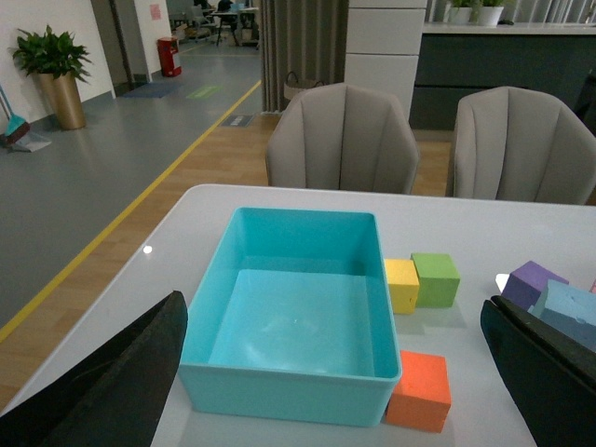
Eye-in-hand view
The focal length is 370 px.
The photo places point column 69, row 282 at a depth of 174.1 centimetres.
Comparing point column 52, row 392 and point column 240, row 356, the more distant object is point column 240, row 356.
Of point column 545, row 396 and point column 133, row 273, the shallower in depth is point column 545, row 396.
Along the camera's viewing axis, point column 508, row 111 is 97.7 centimetres out.
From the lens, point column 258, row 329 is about 54.8 centimetres away.
